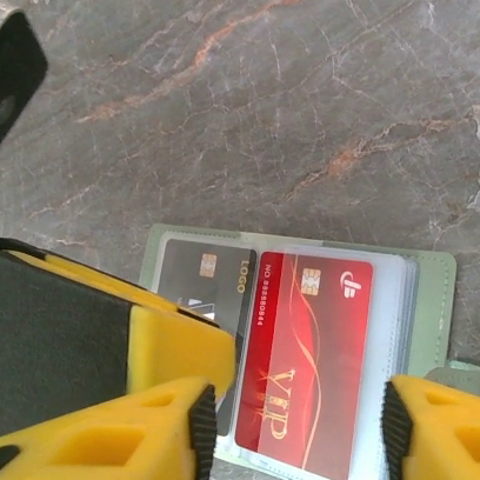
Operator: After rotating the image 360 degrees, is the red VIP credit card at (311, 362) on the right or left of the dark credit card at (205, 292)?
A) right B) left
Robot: A
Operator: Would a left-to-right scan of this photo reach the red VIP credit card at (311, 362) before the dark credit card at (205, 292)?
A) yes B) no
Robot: B
